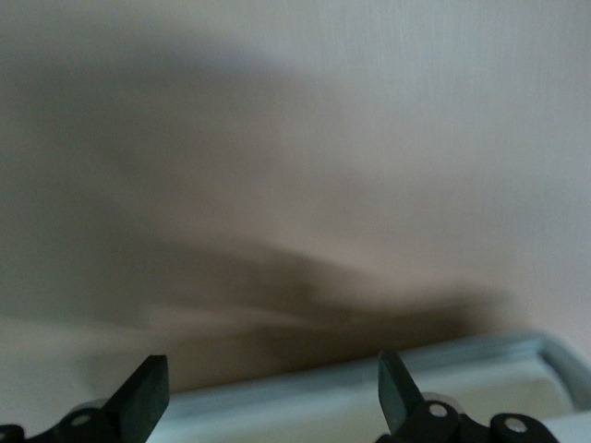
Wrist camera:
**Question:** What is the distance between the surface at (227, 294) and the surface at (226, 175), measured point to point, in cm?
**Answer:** Just about 6.4 centimetres.

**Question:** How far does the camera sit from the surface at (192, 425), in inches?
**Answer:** About 7.5 inches.

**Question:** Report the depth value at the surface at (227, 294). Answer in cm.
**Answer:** The surface at (227, 294) sits about 18.4 centimetres away.

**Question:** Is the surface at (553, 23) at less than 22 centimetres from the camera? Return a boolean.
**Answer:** True

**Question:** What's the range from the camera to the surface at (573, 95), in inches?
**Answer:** It's roughly 6.0 inches from the lens.

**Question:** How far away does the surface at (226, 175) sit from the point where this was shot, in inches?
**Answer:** That's 6.1 inches.

